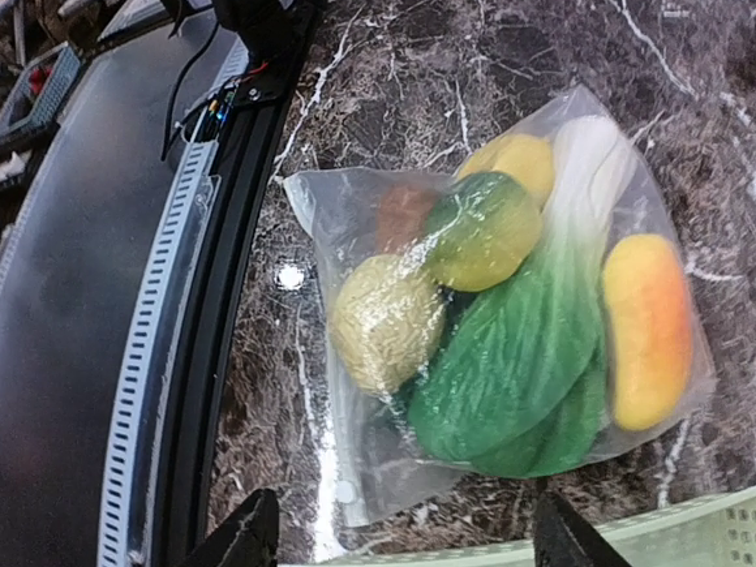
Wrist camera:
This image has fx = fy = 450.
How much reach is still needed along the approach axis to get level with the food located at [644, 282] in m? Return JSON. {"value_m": 0.142}
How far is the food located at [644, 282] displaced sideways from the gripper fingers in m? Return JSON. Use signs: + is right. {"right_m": 0.132}
